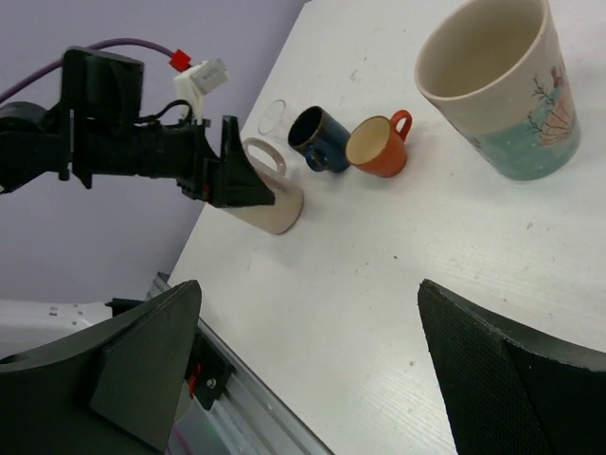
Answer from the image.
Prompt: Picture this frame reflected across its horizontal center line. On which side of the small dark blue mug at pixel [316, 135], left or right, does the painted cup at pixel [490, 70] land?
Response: right

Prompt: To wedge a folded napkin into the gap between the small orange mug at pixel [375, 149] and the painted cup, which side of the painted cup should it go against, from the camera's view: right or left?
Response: left

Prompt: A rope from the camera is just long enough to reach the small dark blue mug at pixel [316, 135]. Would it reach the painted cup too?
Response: yes

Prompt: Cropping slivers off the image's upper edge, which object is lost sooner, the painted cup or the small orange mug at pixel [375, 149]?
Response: the painted cup

